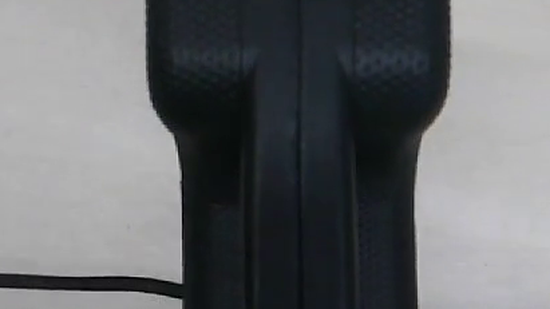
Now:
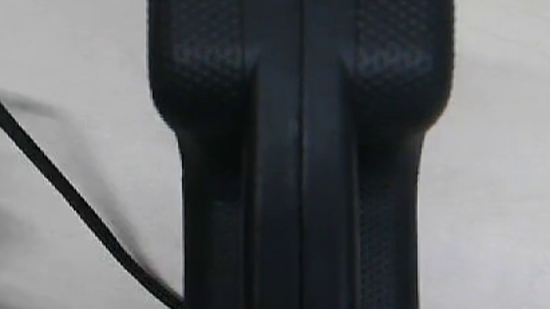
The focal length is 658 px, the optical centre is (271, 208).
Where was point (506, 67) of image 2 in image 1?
[491, 22]
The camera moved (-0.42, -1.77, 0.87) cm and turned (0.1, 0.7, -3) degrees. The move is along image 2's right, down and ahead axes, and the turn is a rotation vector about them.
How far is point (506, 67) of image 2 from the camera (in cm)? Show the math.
In image 1: (491, 22)
Lens distortion: small
Without the rotation = (491, 22) rotated by (-0.1, -0.7, 3) degrees = (491, 35)
Disparity in y = 35 - 67 = -32 px
Pixels from centre = 35 - 208 = -173 px
Depth = (focal length × move down - pixels from centre × move ahead) / disparity = (658 × (-1.77) - (-173) × 0.87) / (-32) = (-1164.66 - (-150.51)) / (-32) = -1014.15 / (-32) = 31.7 cm
